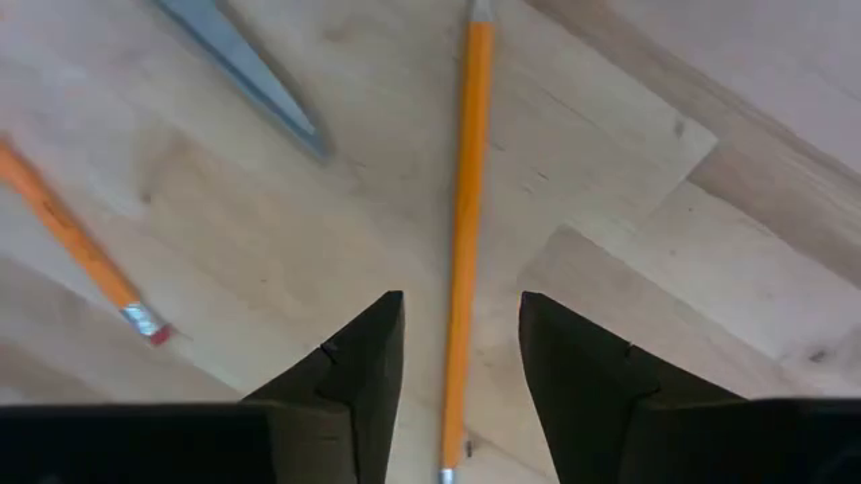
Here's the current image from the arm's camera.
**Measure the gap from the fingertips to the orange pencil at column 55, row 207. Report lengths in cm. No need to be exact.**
16

